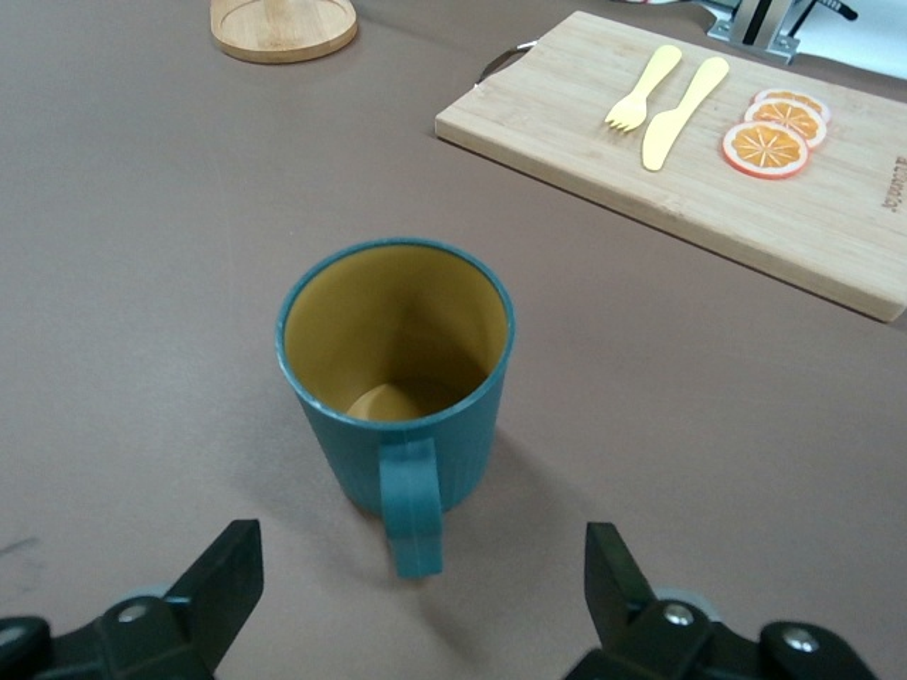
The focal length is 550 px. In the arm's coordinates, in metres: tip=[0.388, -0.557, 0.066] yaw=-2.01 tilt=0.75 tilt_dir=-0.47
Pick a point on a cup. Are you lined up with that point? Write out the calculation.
Cup: pixel (398, 326)
Spot straight below the gripper: (430, 609)
Gap right in the image ~ -0.014 m
Gap up in the image ~ 0.109 m
Image right, in the arm's axes = (cos(yaw), sin(yaw)) = (cos(-2.01), sin(-2.01)) = (-0.425, -0.905)
Image up, in the arm's axes = (-sin(yaw), cos(yaw)) = (0.905, -0.425)
Move = gap right * image right + gap up * image up = -0.014 * (-0.425, -0.905) + 0.109 * (0.905, -0.425) = (0.105, -0.034) m
New position = tip + move = (0.388, -0.557) + (0.105, -0.034) = (0.493, -0.591) m
Distance to move = sqrt(0.105**2 + (-0.034)**2) = 0.110 m
Lined up (within 0.02 m)? 0.110 >= 0.02, so no
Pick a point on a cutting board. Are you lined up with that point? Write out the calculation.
Cutting board: pixel (824, 230)
Spot straight below the gripper: (430, 609)
Gap right in the image ~ 0.247 m
Gap up in the image ~ 0.214 m
Image right, in the arm's axes = (cos(yaw), sin(yaw)) = (cos(-2.01), sin(-2.01)) = (-0.425, -0.905)
Image up, in the arm's axes = (-sin(yaw), cos(yaw)) = (0.905, -0.425)
Move = gap right * image right + gap up * image up = 0.247 * (-0.425, -0.905) + 0.214 * (0.905, -0.425) = (0.089, -0.314) m
New position = tip + move = (0.388, -0.557) + (0.089, -0.314) = (0.477, -0.871) m
Distance to move = sqrt(0.089**2 + (-0.314)**2) = 0.326 m
Lined up (within 0.02 m)? 0.326 >= 0.02, so no
